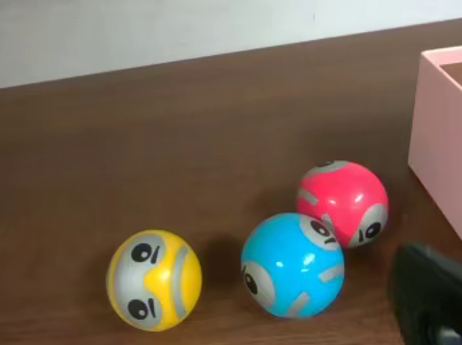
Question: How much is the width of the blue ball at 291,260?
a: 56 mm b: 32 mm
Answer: a

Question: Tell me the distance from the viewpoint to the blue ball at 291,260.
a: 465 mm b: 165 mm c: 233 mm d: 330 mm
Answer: c

